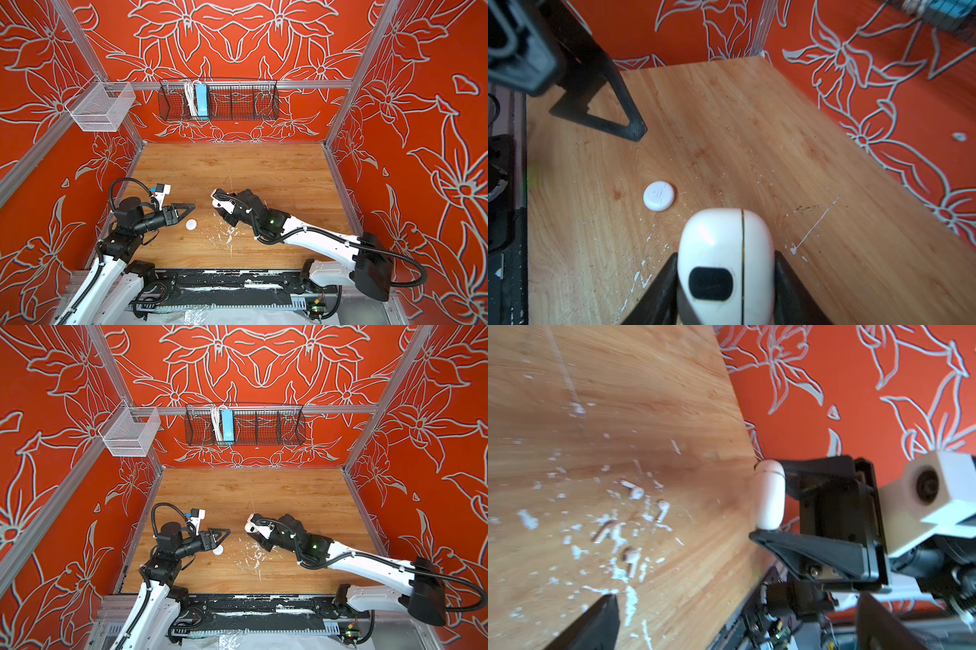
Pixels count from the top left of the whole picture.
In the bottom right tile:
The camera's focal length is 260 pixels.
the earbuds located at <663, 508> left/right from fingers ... left by 4.1 inches
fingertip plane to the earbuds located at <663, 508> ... 10.0 inches
